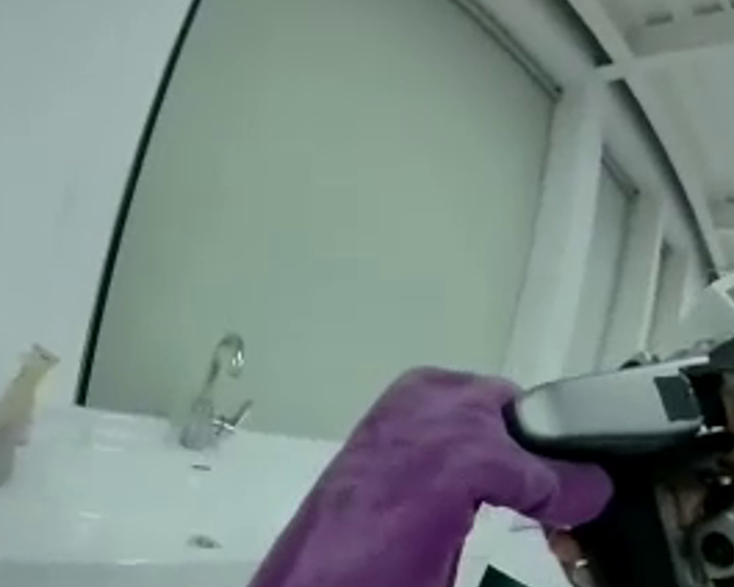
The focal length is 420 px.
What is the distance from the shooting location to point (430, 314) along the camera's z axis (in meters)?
1.473

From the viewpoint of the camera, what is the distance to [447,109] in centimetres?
153.1

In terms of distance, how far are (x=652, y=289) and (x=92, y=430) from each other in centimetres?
288.0

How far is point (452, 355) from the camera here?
155.1 cm

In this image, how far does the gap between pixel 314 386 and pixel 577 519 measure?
1.077 meters

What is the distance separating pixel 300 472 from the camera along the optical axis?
891 mm

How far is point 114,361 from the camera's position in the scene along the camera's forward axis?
849 millimetres

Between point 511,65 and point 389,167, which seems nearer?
point 389,167

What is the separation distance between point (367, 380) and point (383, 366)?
0.077m

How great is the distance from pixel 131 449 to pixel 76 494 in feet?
0.804

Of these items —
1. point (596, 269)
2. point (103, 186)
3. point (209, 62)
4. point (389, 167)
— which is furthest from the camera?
point (596, 269)

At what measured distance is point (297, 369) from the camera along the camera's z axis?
1146 mm

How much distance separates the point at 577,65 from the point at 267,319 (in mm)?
1794

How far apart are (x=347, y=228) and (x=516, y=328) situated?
0.918 m

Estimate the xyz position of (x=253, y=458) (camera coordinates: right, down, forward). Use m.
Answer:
(-0.247, 0.364, 0.855)

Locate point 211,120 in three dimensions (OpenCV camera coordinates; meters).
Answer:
(-0.370, -0.454, 1.018)

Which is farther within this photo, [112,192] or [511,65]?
[511,65]

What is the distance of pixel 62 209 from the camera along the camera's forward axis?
0.679 metres

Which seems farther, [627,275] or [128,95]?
[627,275]

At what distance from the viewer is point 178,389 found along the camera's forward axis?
36.93 inches

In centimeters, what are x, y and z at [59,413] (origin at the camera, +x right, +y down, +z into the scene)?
(-59.1, 21.0, 64.4)

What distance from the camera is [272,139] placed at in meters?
1.118

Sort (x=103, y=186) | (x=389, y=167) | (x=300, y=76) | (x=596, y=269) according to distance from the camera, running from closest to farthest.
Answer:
(x=103, y=186)
(x=300, y=76)
(x=389, y=167)
(x=596, y=269)
